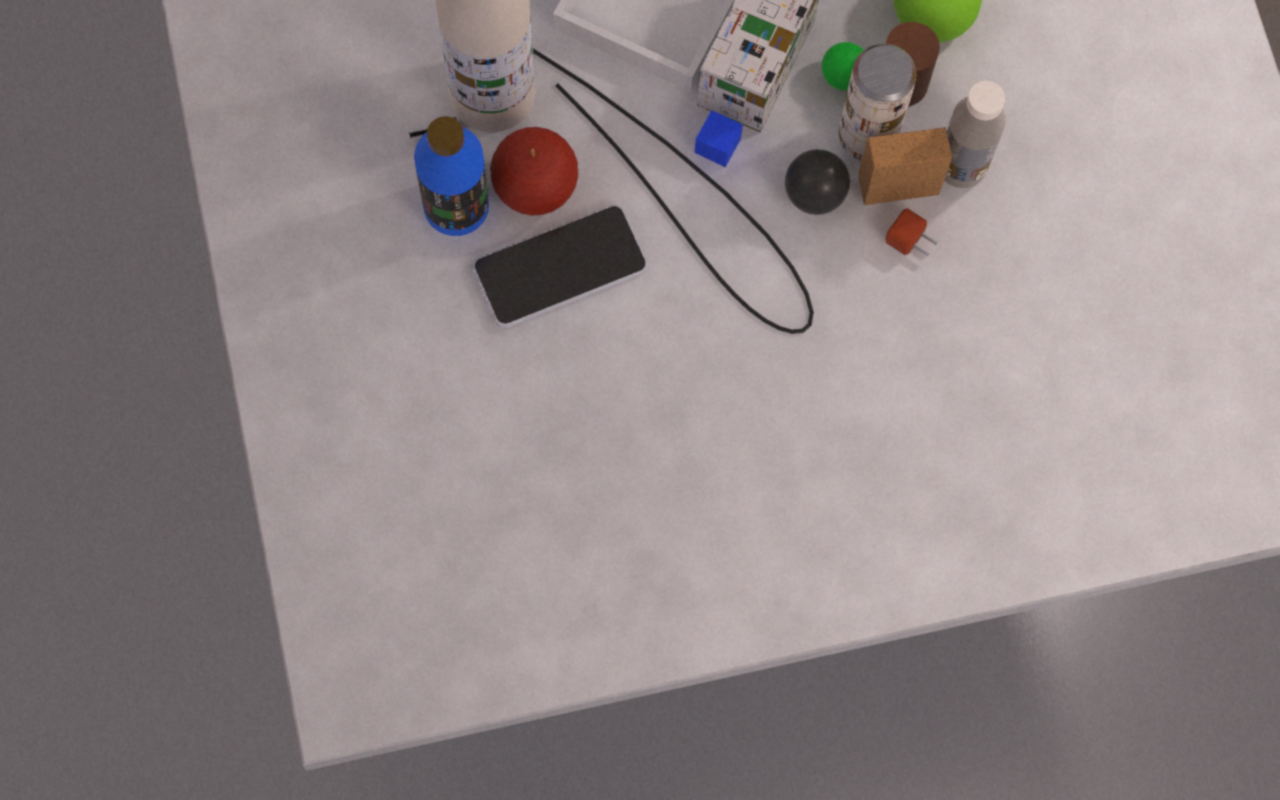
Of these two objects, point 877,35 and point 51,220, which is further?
point 51,220

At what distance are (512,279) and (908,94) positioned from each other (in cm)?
37.3

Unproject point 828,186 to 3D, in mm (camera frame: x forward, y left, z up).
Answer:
(2034, -161, 183)

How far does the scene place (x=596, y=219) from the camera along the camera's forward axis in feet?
6.786

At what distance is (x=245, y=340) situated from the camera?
6.688ft

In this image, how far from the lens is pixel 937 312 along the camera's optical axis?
2.056 metres

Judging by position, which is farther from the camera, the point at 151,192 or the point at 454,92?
the point at 151,192

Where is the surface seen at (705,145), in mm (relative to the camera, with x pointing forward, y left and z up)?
(2071, -57, 222)

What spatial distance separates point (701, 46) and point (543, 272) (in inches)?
9.76

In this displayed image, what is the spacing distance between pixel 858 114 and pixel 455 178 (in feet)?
1.137

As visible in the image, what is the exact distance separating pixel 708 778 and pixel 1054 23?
1076mm

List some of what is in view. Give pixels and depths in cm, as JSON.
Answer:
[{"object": "ball", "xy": [840, 64], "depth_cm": 208.1}, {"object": "box", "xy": [904, 166], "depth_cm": 201.2}]

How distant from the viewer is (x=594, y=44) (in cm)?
212.1

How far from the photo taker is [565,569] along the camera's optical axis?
1982mm

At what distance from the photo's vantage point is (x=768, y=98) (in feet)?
6.735

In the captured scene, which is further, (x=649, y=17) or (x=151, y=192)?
(x=151, y=192)

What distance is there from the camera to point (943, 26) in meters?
2.082

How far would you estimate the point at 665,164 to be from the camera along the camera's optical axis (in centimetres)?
209.4
